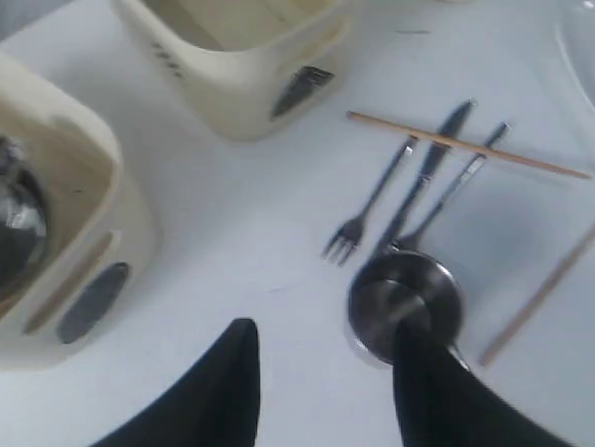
Getting the circle bin located at 250,62 to the chopstick located at 578,253 means moving it which way on screen, right or left? -> Right
Which vertical direction, in this photo, should the gripper move to put distance between itself and the circle bin located at 250,62? -> Down
Which way does the chopstick located at 578,253 have to go in the picture to reach the circle bin located at 250,62? Up or down? -> Up
Is 20 cm forward too far, in the sense that the gripper's fingertips would go past the chopstick located at 578,253? (yes/no) -> No
